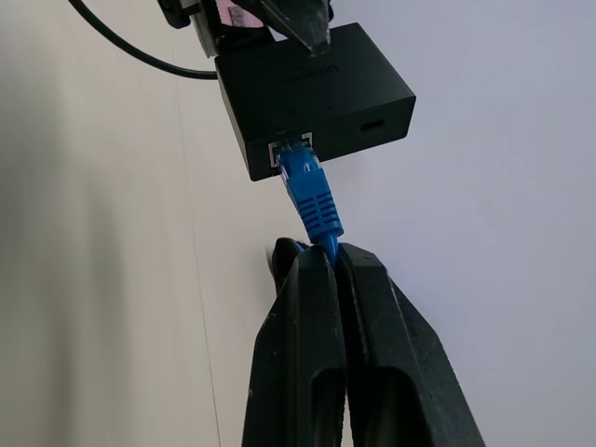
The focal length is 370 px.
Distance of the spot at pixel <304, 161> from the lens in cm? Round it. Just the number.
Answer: 11
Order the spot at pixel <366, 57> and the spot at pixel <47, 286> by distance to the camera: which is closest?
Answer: spot at pixel <366, 57>
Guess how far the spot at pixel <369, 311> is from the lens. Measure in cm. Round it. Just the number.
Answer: 7
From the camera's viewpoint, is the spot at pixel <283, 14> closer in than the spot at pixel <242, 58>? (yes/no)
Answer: Yes.
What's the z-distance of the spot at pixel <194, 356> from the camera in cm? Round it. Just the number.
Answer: 32
